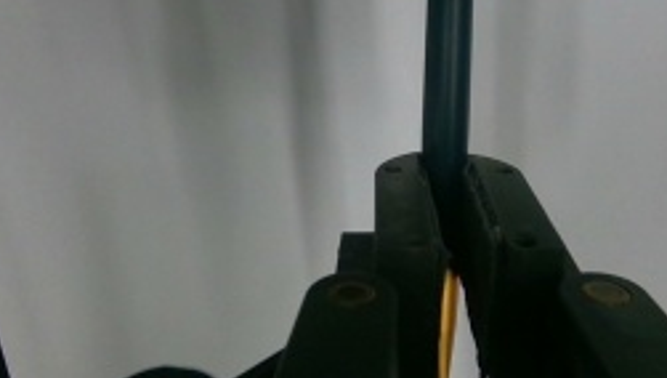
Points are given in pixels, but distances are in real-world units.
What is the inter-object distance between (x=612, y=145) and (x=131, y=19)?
143 millimetres

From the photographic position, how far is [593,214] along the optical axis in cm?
17.0

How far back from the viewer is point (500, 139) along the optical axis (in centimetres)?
16.6

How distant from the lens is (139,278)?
0.627ft

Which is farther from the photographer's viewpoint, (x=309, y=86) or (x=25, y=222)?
(x=25, y=222)

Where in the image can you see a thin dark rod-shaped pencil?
[447,59]

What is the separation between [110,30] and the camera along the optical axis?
0.551 feet

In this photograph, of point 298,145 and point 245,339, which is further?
point 245,339

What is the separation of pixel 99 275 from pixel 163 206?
0.033m

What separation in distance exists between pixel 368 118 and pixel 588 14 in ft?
0.226

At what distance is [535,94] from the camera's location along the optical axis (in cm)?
16.1

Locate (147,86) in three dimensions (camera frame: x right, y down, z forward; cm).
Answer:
(-5.3, -3.0, 17.2)

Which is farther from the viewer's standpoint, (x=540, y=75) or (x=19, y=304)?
(x=19, y=304)

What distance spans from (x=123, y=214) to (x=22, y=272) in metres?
0.040

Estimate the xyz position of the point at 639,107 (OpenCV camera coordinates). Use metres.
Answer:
(0.089, -0.024, 0.159)

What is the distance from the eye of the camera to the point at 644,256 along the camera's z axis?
17.3cm

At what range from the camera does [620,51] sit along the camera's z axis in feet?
0.510

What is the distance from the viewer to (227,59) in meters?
0.167
